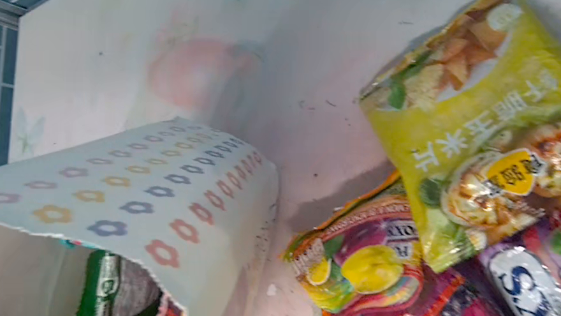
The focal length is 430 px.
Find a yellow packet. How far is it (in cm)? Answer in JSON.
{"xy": [500, 131], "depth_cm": 25.6}
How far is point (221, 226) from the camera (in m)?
0.211
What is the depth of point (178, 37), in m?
0.515
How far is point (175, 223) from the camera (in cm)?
18.1
